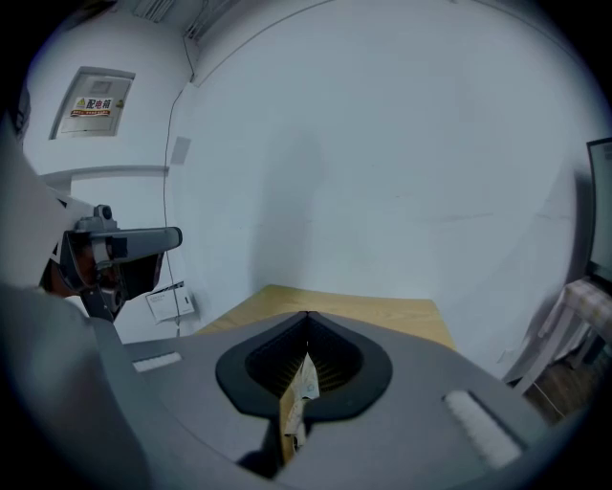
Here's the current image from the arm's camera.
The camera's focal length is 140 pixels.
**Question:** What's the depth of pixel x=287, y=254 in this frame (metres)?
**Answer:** Looks like 0.537 metres.

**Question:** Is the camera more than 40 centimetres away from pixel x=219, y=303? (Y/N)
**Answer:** Y

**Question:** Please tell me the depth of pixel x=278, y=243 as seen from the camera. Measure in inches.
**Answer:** I'd estimate 21.4 inches.

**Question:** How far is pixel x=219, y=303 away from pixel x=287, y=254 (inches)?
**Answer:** Roughly 28.3 inches in a straight line.

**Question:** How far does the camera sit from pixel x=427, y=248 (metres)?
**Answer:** Depth: 0.335 metres.

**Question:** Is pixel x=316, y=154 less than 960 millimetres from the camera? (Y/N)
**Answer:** Y

